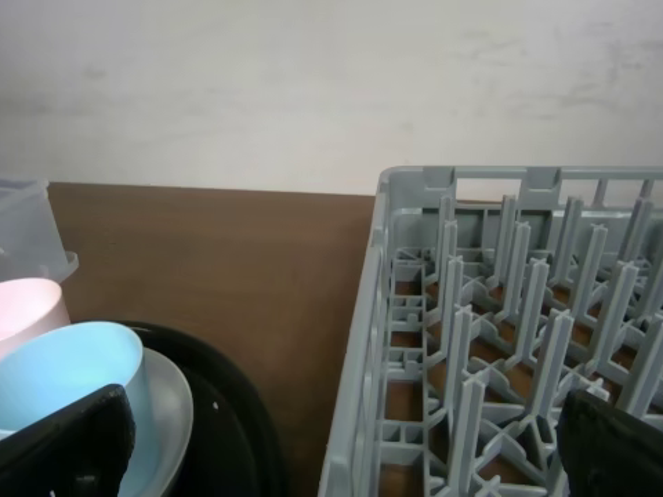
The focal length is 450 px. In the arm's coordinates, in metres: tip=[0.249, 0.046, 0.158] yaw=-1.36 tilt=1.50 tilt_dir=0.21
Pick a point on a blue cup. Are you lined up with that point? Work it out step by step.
Blue cup: at (80, 358)
Spot straight below the gripper: below the picture
Gap right in the picture ≈ -0.157 m
Gap up in the picture ≈ 0.127 m
Picture right, in the arm's axes = (cos(yaw), sin(yaw)) = (cos(-1.36), sin(-1.36)) = (0.209, -0.978)
Picture up, in the arm's axes = (-sin(yaw), cos(yaw)) = (0.978, 0.209)
Move = gap right × picture right + gap up × picture up = -0.157 × (0.209, -0.978) + 0.127 × (0.978, 0.209) = (0.091, 0.180) m
Target = tip + move = (0.249, 0.046) + (0.091, 0.180) = (0.340, 0.226) m
Distance to move = √(0.091² + 0.180²) = 0.202 m
Lined up (within 0.02 m)? 0.202 ≥ 0.02, so no
